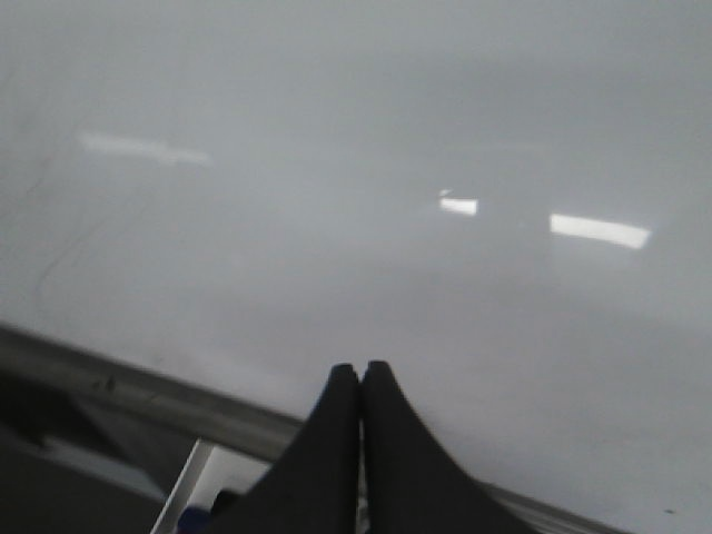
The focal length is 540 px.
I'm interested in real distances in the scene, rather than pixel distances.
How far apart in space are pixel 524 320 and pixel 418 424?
108 mm

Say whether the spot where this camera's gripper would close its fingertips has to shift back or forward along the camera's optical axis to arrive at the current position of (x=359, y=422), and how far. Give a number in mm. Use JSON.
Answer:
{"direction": "back", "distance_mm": 28}

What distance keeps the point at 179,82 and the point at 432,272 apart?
12.6cm

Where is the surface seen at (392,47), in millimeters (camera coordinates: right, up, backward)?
(11, 72, -189)

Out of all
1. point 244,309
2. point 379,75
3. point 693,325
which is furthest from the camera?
point 244,309

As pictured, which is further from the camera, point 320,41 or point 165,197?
point 165,197

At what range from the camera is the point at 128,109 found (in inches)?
8.95

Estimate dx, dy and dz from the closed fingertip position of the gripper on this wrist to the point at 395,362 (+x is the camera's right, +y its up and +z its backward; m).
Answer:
(0.012, -0.007, -0.079)

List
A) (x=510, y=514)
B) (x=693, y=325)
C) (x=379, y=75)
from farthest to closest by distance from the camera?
1. (x=379, y=75)
2. (x=693, y=325)
3. (x=510, y=514)

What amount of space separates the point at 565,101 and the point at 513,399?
3.90 inches

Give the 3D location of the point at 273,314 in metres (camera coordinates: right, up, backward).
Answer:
(-0.034, -0.023, -0.211)

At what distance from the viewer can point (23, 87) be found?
23.6cm

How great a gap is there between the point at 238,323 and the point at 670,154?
160mm

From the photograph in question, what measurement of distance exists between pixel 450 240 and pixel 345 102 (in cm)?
6.2

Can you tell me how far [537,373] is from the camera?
0.183 meters

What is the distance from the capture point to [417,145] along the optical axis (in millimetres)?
190

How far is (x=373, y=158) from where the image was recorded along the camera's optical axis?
0.642 ft

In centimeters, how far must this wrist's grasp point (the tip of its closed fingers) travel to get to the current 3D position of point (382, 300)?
8.2

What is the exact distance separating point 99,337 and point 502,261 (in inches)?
6.53

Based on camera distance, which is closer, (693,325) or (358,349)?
(693,325)

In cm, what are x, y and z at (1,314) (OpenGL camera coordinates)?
(-15.7, -2.6, -24.0)

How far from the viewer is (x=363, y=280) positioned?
19.9cm

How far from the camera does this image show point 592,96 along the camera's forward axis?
0.556 ft

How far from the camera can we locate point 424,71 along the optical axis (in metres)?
0.186

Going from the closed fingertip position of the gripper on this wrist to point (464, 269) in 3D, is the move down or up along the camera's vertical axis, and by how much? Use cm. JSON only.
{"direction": "up", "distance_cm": 2.7}

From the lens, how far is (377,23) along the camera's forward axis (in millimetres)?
190

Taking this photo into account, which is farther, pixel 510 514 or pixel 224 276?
pixel 224 276
